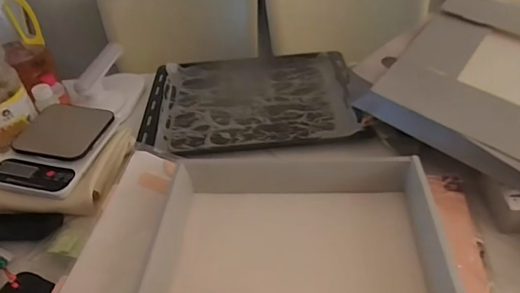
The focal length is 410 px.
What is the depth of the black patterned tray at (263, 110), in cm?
77.2
